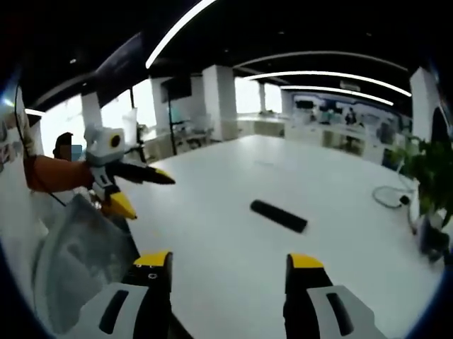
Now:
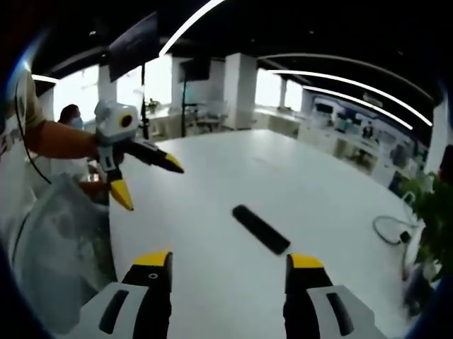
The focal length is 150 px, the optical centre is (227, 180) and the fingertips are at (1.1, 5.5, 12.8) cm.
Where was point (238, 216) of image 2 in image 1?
[256, 209]
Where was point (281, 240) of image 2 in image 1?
[299, 221]
